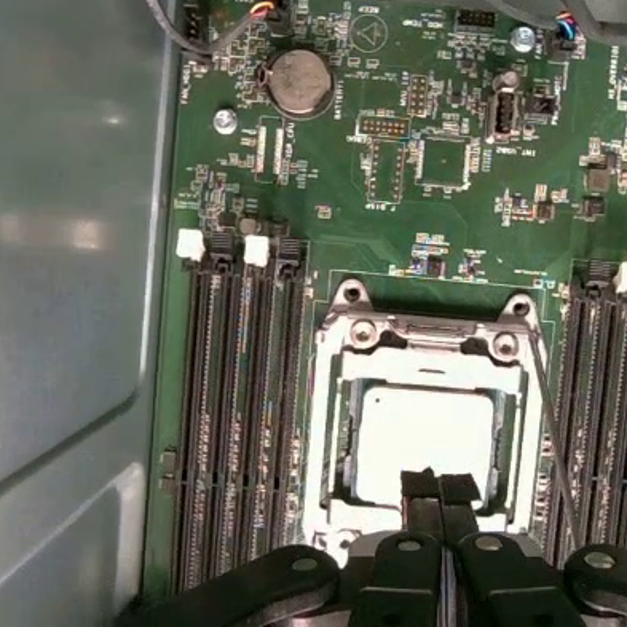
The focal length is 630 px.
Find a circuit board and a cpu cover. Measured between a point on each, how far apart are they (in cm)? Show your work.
Circuit board: at (417, 69), depth ≈ 20.6 cm
Cpu cover: at (426, 335), depth ≈ 20.3 cm
Difference across the image ≈ 8.7 cm
Depth difference = 20.6 − 20.3 = 0.3 cm
Total distance = √(difference across the image² + depth difference²) = √(8.7² + 0.3²) = 8.7 cm
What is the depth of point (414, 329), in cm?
20.3
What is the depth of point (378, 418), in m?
0.203
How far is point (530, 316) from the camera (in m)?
0.209
